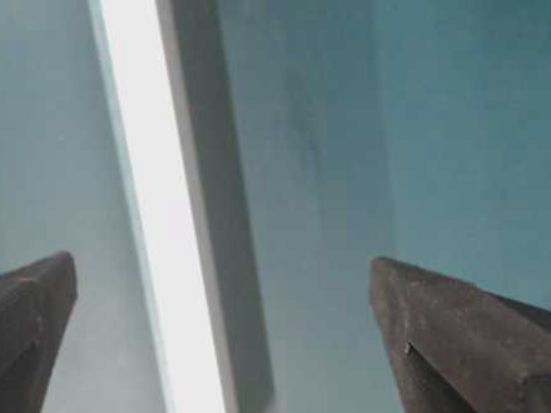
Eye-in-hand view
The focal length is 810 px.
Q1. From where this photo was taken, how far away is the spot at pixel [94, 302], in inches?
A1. 11.7 in

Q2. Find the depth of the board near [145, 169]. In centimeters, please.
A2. 28.5 cm

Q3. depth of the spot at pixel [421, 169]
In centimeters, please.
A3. 28.7 cm

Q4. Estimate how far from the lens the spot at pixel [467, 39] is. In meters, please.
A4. 0.277 m

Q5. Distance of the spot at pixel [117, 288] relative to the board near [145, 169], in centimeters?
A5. 4.6 cm

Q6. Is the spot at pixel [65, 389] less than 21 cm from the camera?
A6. nope

